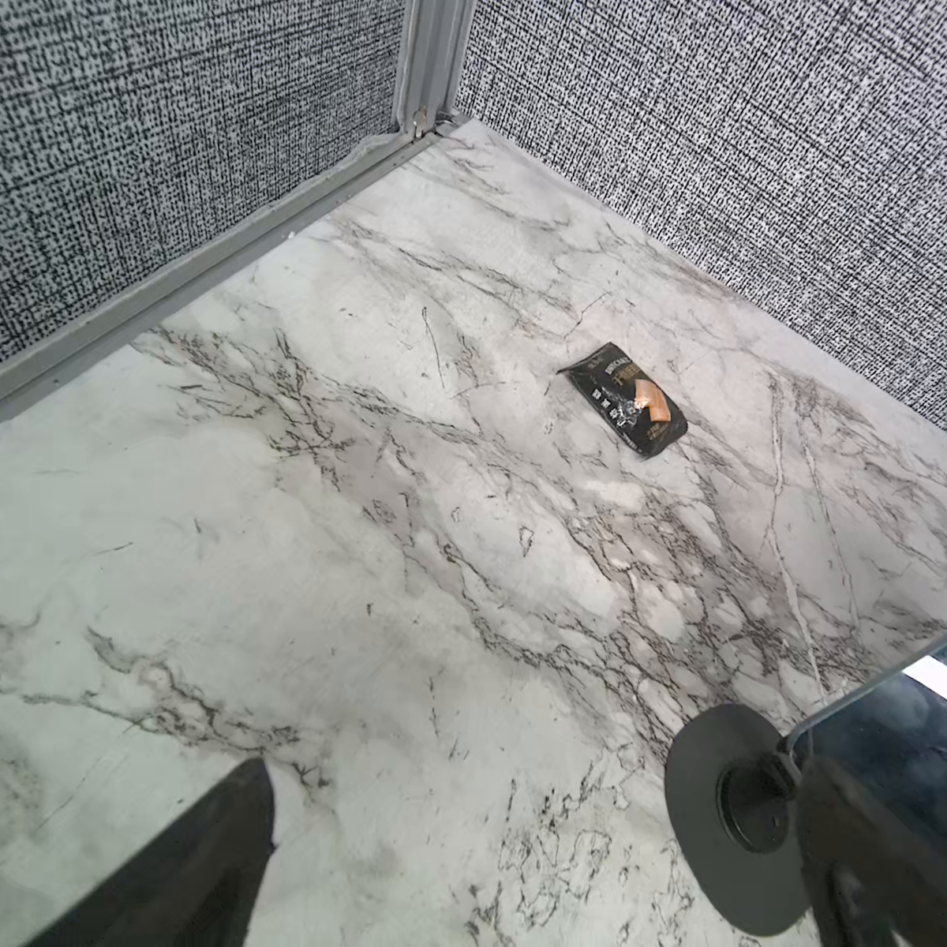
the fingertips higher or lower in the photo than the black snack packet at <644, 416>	Lower
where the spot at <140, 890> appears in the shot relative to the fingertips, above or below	Below
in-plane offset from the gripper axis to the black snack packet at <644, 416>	Right: 7.1 centimetres, down: 2.4 centimetres
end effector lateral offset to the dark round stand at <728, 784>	Right: 9.0 centimetres
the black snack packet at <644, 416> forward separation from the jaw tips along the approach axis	24.0 centimetres
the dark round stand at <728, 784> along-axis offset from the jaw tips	9.3 centimetres
